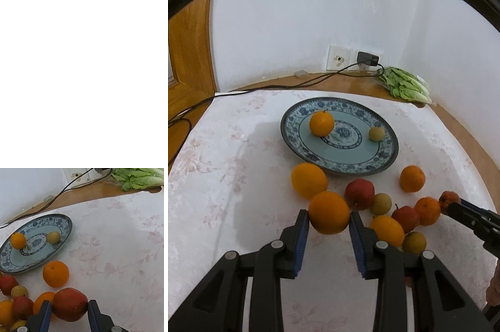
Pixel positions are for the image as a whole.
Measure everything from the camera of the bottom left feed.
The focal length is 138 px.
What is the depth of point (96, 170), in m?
0.427
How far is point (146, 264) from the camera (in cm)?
15.9
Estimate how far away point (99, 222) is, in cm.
25.4
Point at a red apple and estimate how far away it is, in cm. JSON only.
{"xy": [70, 307], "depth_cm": 11.4}
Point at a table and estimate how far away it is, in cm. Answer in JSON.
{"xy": [148, 275], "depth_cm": 14.9}
